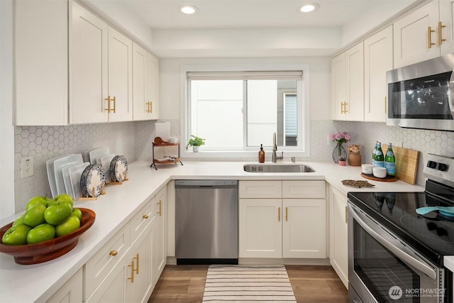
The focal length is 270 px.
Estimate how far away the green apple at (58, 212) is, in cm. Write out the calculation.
Opposite edges: (43, 214), (71, 214)
True size ≈ 10.7 cm
Size in pixels = 71 − 43 = 28 px
Depth = focal length × true size ÷ size in pixels = 270 × 10.7 ÷ 28 = 103.2 cm
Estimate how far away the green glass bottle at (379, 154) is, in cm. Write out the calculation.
Opposite edges: (378, 141), (378, 166)
True size ≈ 22.4 cm
Size in pixels = 166 − 141 = 25 px
Depth = focal length × true size ÷ size in pixels = 270 × 22.4 ÷ 25 = 241.9 cm
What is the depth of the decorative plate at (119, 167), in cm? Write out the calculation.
Opposite edges: (117, 155), (117, 182)
True size ≈ 22.6 cm
Size in pixels = 182 − 155 = 27 px
Depth = focal length × true size ÷ size in pixels = 270 × 22.6 ÷ 27 = 226.0 cm
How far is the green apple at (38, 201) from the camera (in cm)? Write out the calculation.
Opposite edges: (25, 206), (49, 200)
True size ≈ 10.1 cm
Size in pixels = √((49 − 25)² + (206 − 200)²) = 25 px
Depth = focal length × true size ÷ size in pixels = 270 × 10.1 ÷ 25 = 109.1 cm
